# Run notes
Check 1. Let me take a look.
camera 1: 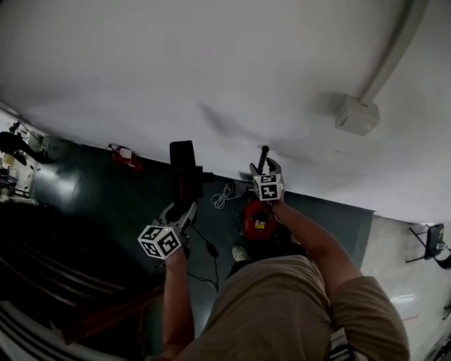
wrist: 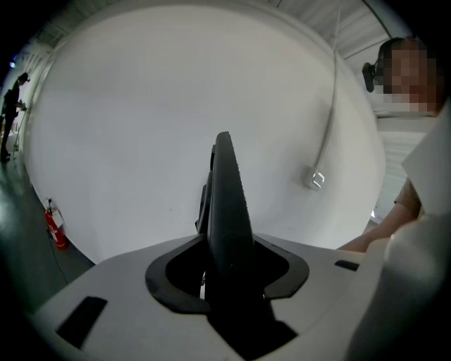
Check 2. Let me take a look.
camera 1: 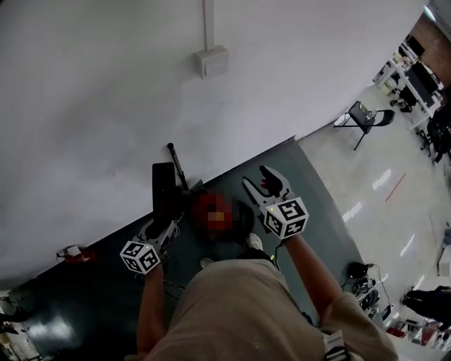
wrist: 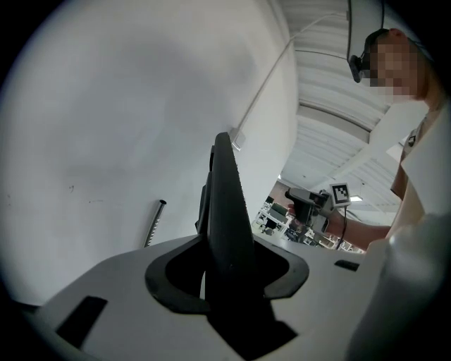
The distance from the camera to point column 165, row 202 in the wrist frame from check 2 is 38 cm.
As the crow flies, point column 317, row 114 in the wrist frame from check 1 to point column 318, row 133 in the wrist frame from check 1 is 10 cm.
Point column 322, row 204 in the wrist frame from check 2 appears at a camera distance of 23 cm.
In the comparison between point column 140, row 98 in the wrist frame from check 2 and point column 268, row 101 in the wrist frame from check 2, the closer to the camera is point column 140, row 98 in the wrist frame from check 2.
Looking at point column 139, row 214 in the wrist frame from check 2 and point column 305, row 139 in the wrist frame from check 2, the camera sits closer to point column 139, row 214 in the wrist frame from check 2.
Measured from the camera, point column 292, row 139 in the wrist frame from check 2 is 165 cm away.
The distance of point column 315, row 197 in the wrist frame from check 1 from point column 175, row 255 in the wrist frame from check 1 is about 64 cm.
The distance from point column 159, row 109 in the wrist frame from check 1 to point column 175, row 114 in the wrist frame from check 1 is 7 cm.
